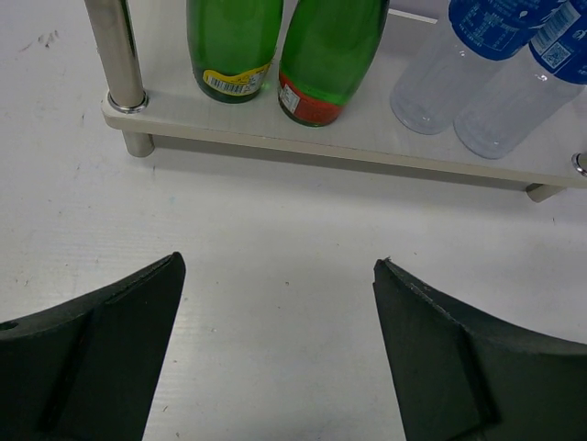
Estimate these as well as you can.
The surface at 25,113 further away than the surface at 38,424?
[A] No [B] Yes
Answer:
B
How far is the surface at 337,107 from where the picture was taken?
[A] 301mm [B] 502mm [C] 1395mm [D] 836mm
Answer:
A
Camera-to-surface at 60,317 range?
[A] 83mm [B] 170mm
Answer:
A
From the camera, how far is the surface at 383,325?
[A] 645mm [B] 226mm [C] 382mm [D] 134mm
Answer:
D
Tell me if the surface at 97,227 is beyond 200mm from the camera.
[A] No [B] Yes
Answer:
B
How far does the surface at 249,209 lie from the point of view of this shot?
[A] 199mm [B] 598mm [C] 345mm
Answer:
C
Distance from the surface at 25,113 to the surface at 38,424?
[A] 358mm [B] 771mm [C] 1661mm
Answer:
A
